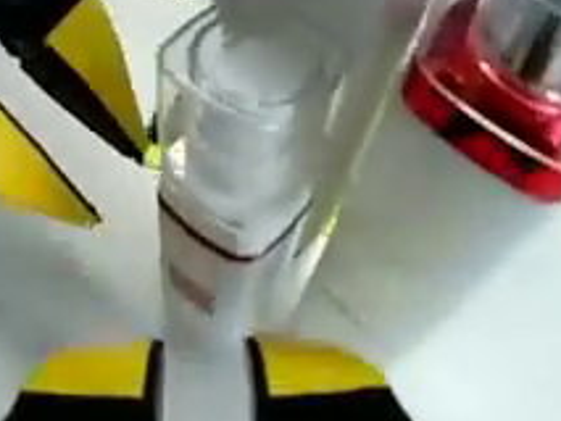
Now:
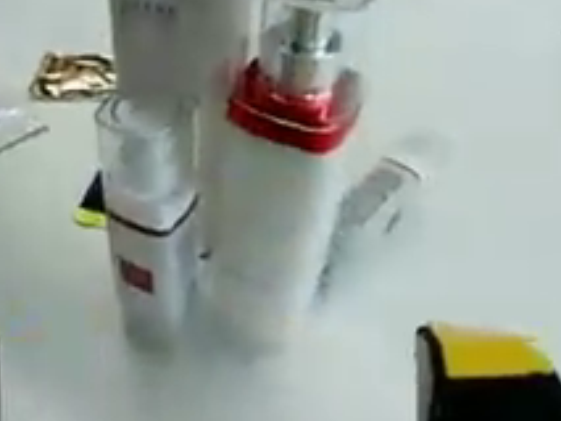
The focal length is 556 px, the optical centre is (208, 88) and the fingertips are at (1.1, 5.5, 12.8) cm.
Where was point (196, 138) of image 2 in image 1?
[333, 110]
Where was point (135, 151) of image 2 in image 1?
[227, 126]
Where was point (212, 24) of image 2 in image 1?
out of view
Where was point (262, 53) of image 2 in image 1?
out of view
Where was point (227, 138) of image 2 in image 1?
[388, 116]
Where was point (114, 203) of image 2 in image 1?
[177, 201]
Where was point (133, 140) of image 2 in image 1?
[226, 112]
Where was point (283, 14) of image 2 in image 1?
out of view
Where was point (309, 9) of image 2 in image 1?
out of view
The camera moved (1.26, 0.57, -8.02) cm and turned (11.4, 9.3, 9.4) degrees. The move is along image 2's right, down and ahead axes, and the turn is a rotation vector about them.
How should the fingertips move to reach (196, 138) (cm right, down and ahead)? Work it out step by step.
Same point in image 1: (333, 110)
Lens distortion: small
With the camera's turn undone = (333, 110) rotated by (-11.4, -9.3, -9.4) degrees = (254, 207)
Disparity in y = 207 - 138 = 69 px
Pixels from centre = 207 - 88 = 119 px
Depth = (focal length * move down - pixels from centre * move ahead) / disparity = (556 * 0.57 - 119 * (-8.02)) / 69 = (316.92 - (-954.38)) / 69 = 1271.3 / 69 = 18.4 cm
Right of the camera = (x - centre x) * depth / focal length = (196 - 208) * 18.4 / 556 = -0.4 cm
Down from the camera = (y - centre y) * depth / focal length = (138 - 88) * 18.4 / 556 = 1.7 cm
Offset = (right, down, depth) - fingertips = (-0.4, 1.7, 18.4) - (1.1, 5.5, 12.8) = (-1.5, -3.8, 5.6) cm
Is that point where the fingertips would close? no
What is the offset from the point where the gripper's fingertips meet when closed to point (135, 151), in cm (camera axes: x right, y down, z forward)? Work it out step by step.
Same point in image 1: (227, 126)
Lens distortion: small
With the camera's turn undone = (227, 126) rotated by (-11.4, -9.3, -9.4) degrees = (151, 244)
Disparity in y = 244 - 151 = 93 px
Pixels from centre = 244 - 88 = 156 px
Depth = (focal length * move down - pixels from centre * move ahead) / disparity = (556 * 0.57 - 156 * (-8.02)) / 93 = (316.92 - (-1251.12)) / 93 = 1568.04 / 93 = 16.9 cm
Right of the camera = (x - centre x) * depth / focal length = (135 - 208) * 16.9 / 556 = -2.2 cm
Down from the camera = (y - centre y) * depth / focal length = (151 - 88) * 16.9 / 556 = 1.9 cm
Offset = (right, down, depth) - fingertips = (-2.2, 1.9, 16.9) - (1.1, 5.5, 12.8) = (-3.3, -3.6, 4.1) cm
Is that point where the fingertips would close? no
